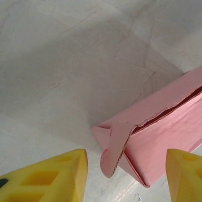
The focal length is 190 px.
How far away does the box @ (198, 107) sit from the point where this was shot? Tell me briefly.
The box @ (198, 107) appears at a camera distance of 13.9cm.
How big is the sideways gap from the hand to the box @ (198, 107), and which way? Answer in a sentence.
The arm's lateral step to align the jaws with the box @ (198, 107) is 5.5cm to the right.
